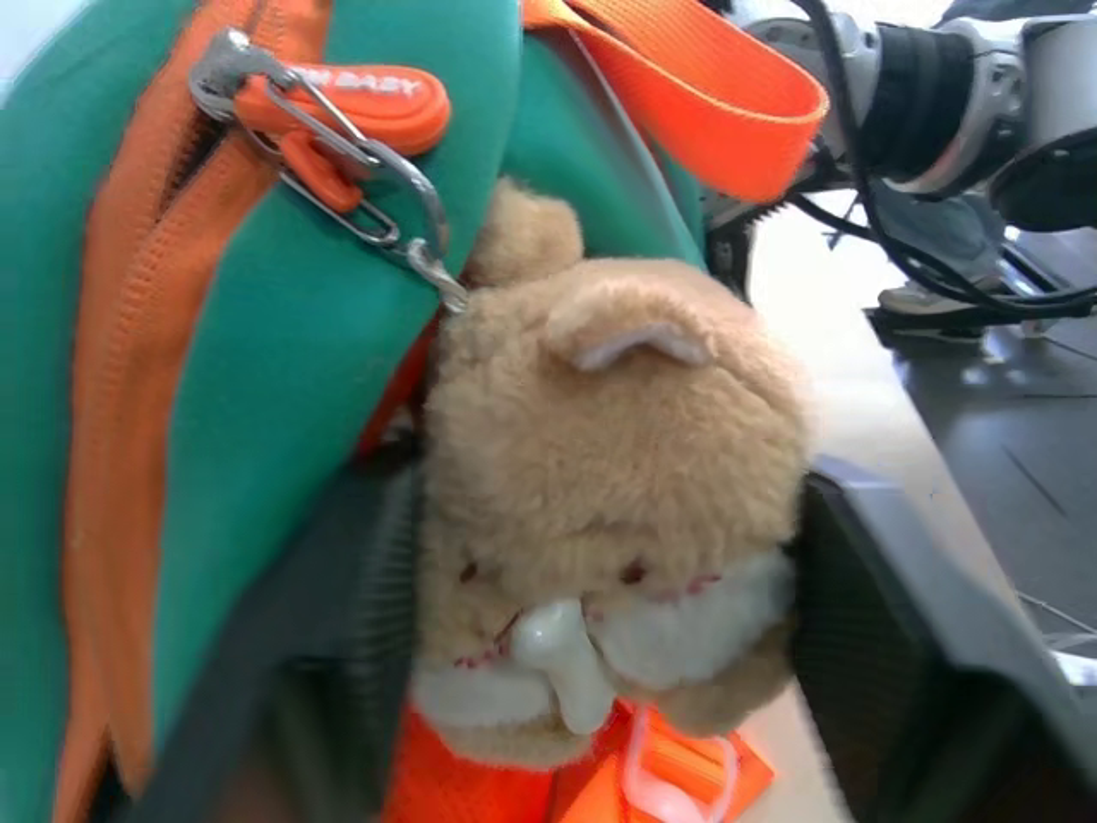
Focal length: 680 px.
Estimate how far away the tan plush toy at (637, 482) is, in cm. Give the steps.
True size ≈ 4.6 cm
Edge pixels: (423, 466), (799, 495)
Size in pixels = sqrt((799 - 423)^2 + (495 - 466)^2) = 377 px
Depth = focal length * true size / size in pixels = 680 * 4.6 / 377 = 8.3 cm
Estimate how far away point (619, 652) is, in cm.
8.9
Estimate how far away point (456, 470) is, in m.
0.083
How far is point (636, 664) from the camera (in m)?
0.088
